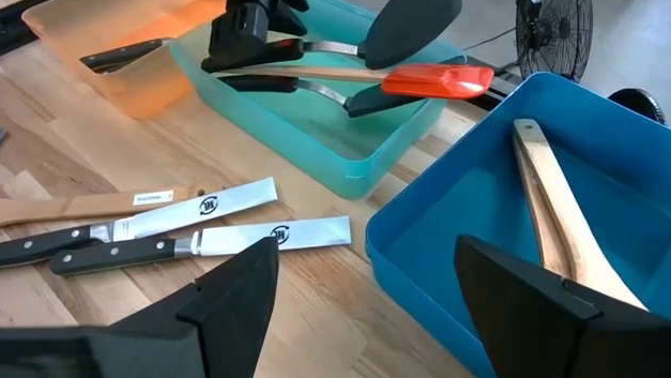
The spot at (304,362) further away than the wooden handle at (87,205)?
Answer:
no
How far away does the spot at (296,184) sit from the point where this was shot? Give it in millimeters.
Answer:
It's roughly 337 millimeters from the lens.
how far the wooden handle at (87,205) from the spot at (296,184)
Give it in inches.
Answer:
Straight line: 7.7 inches.
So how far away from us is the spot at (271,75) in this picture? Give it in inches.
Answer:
The depth is 13.7 inches.
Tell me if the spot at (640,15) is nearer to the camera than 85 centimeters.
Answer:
no
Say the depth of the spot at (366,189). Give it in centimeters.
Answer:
Around 31.7 centimeters.
